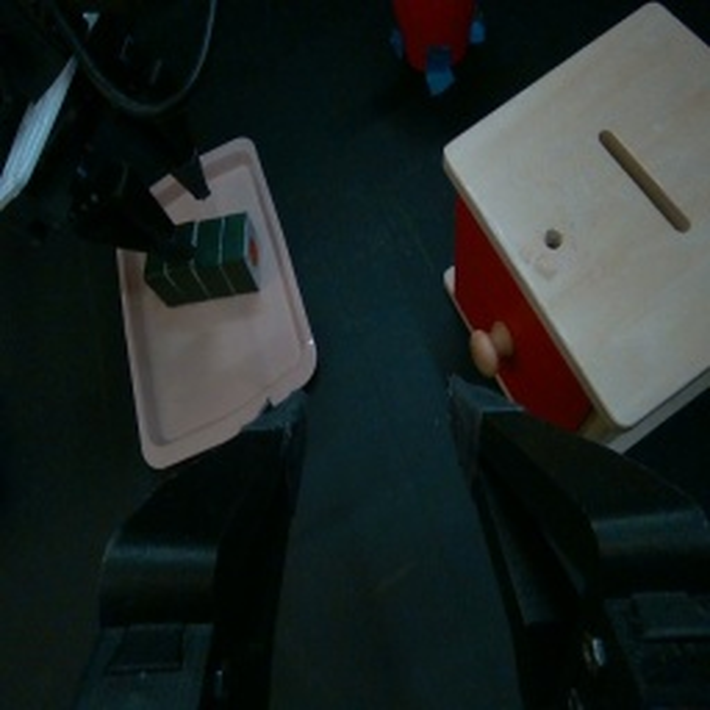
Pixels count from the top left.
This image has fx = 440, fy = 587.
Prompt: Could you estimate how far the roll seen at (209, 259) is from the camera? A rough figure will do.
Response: It's 33cm away.

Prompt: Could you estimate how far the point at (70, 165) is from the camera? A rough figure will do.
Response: It's 23cm away.

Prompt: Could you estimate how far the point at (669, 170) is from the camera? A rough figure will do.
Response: It's 21cm away.

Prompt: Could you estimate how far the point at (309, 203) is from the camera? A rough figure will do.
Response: It's 39cm away.

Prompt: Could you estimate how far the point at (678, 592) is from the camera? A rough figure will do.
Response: It's 6cm away.

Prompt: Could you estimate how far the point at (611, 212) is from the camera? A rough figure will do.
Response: It's 21cm away.

